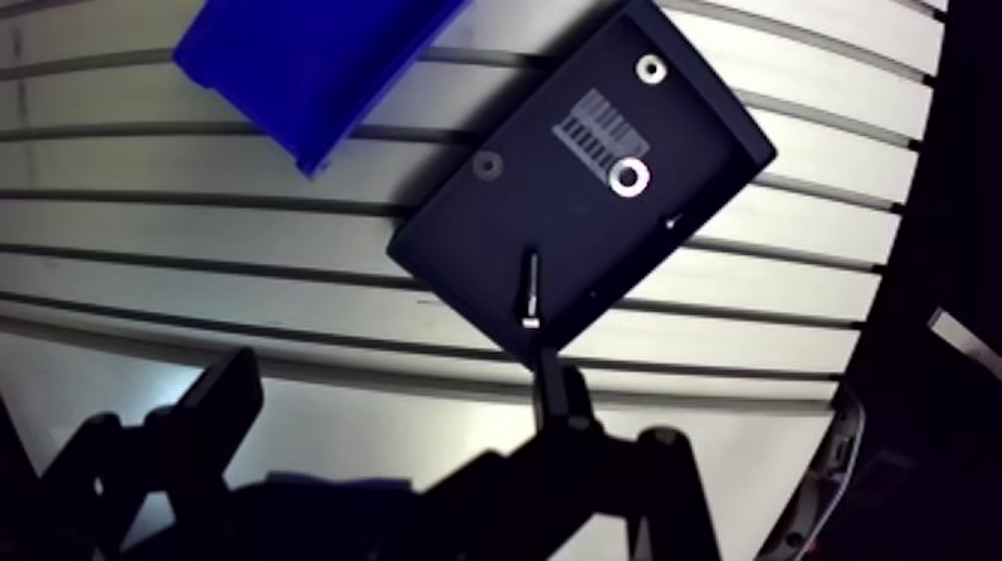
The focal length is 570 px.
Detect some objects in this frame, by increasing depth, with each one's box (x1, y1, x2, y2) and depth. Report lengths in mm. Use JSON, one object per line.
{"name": "blue plastic bin", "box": [174, 0, 467, 176], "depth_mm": 312}
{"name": "black plastic tray", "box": [389, 0, 775, 366], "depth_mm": 324}
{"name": "metal washer", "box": [608, 157, 652, 198], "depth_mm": 328}
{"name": "small metal screw", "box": [473, 151, 504, 181], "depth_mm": 334}
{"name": "small metal screw", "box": [522, 251, 541, 330], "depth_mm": 359}

